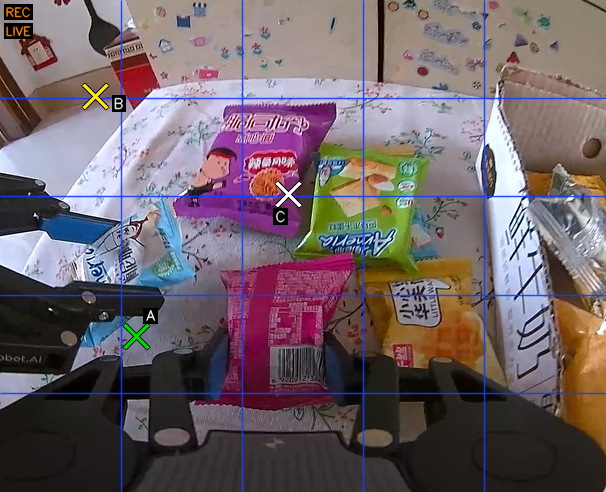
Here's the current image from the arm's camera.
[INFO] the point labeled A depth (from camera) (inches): 7
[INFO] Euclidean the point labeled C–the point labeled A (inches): 5
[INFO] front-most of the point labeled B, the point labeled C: point labeled C
